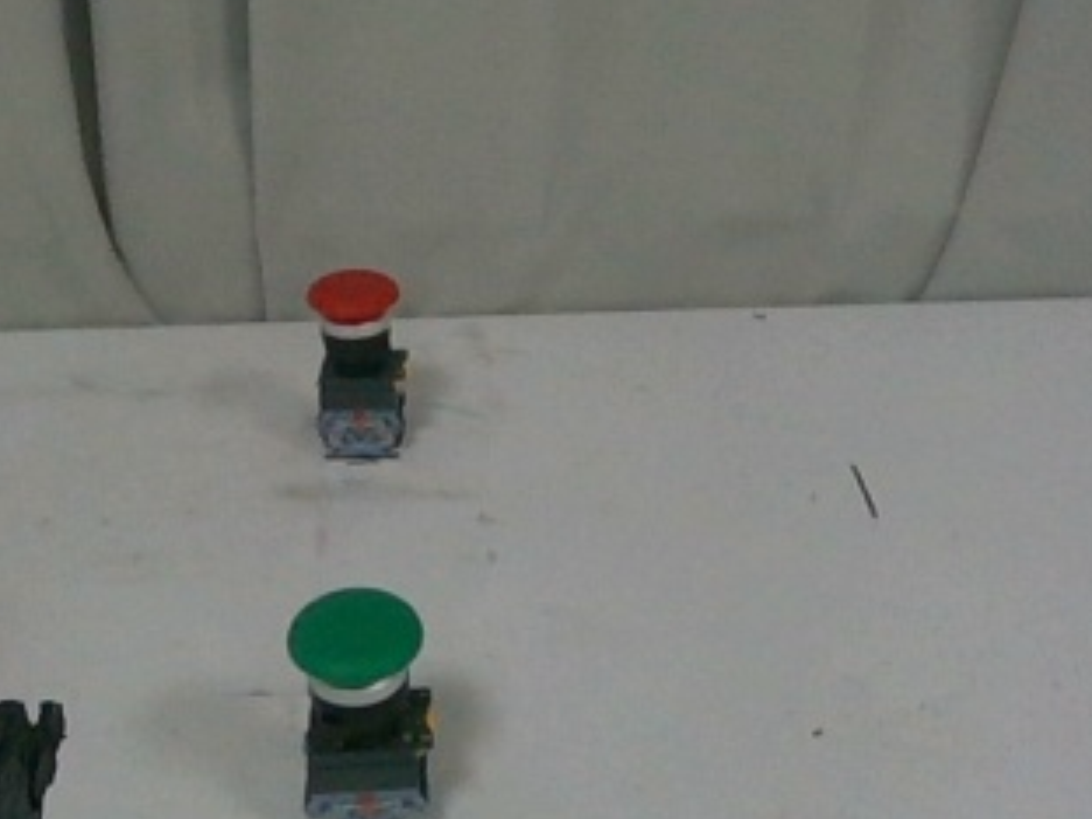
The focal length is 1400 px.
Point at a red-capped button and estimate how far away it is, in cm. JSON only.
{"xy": [348, 299], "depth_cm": 57.5}
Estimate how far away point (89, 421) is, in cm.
64.0
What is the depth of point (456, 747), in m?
0.458
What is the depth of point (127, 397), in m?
0.658
